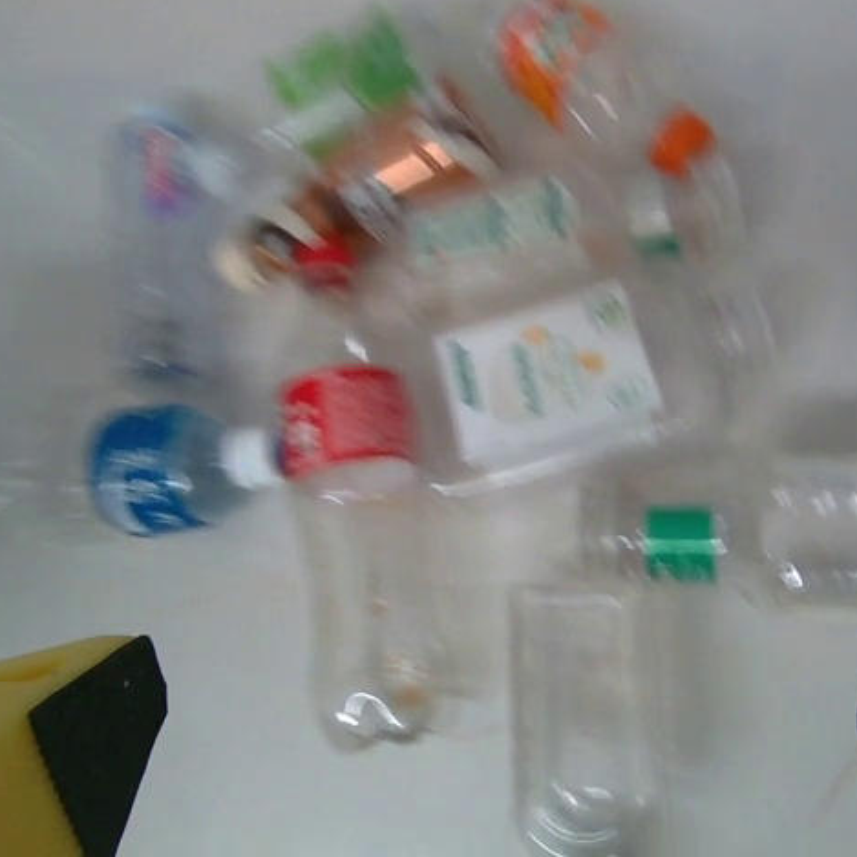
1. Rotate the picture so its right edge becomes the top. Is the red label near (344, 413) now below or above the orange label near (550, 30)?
below
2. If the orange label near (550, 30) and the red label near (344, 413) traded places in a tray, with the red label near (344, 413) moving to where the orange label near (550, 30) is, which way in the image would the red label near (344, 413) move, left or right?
right
